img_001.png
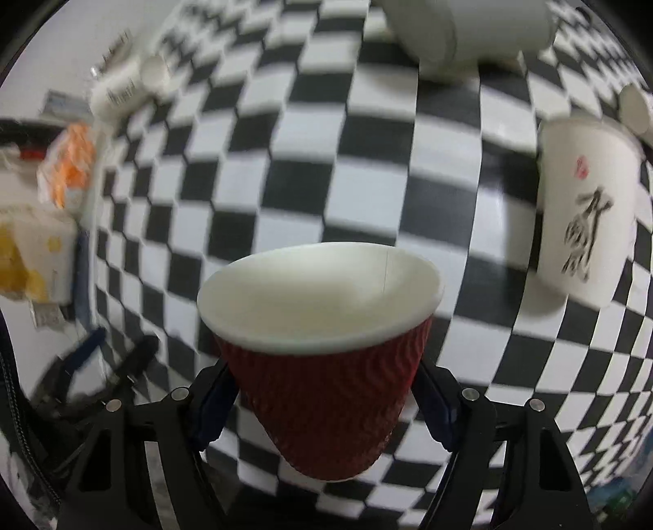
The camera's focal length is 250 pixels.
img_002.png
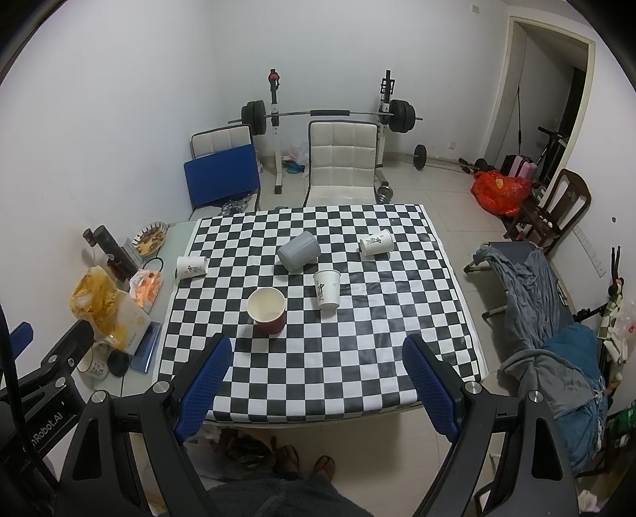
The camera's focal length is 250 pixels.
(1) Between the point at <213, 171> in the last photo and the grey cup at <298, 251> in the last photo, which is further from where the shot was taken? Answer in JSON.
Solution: {"estimate": "point at <213, 171> in the last photo"}
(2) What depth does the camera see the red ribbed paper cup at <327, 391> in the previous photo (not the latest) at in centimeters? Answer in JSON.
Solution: {"estimate_cm": 6.4}
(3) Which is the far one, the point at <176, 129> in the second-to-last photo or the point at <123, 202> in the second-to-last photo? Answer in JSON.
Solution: {"estimate": "point at <123, 202> in the second-to-last photo"}
